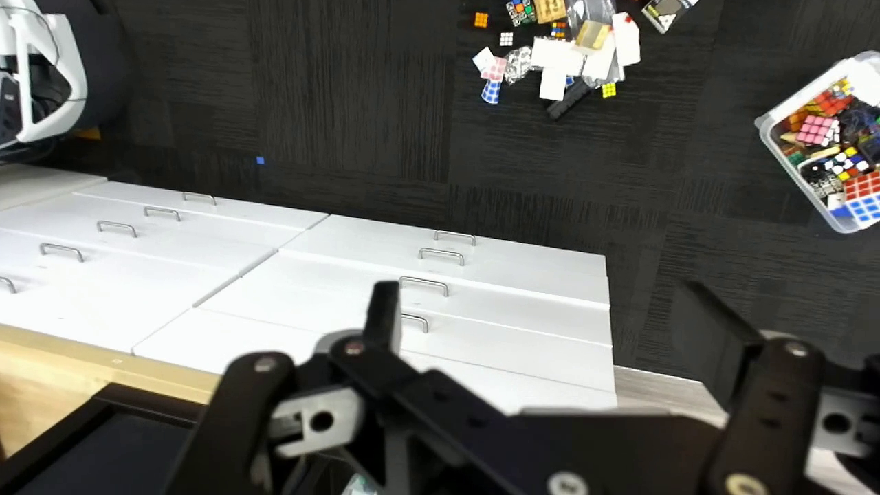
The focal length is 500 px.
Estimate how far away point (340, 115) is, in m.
1.49
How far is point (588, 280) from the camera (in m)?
1.18
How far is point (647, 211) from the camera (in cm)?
136.5
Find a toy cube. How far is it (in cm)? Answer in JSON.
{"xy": [854, 186], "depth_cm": 109.0}
